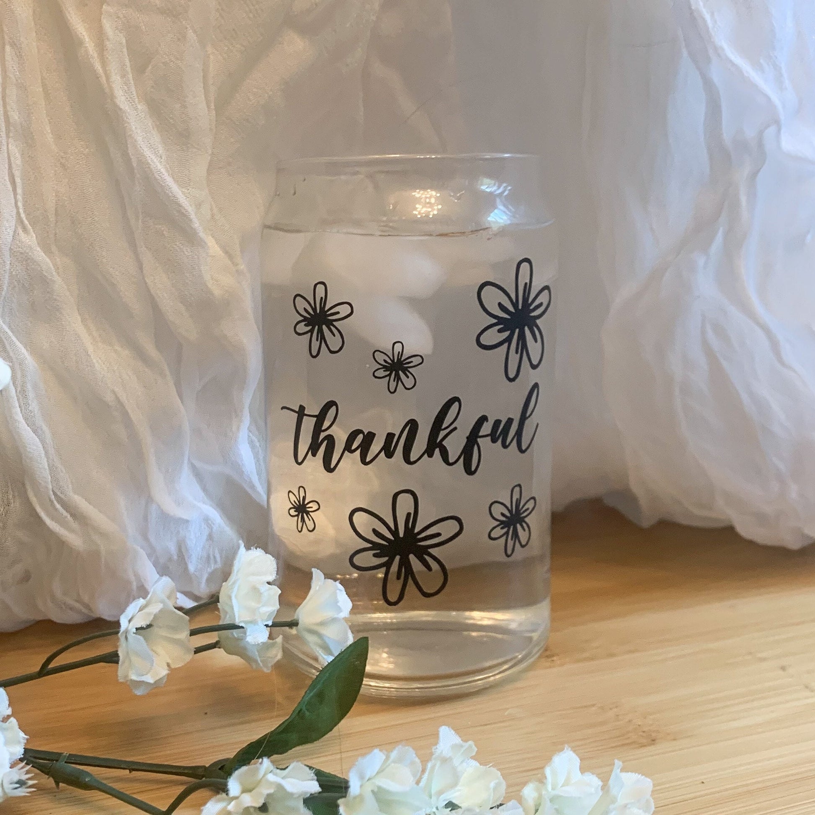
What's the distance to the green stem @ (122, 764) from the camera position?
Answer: Roughly 28.6 cm.
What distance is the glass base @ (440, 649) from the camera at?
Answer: It's about 33.1 cm away.
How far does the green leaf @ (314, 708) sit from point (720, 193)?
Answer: 17.0 cm or so.
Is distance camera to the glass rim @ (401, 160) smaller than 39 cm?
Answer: yes
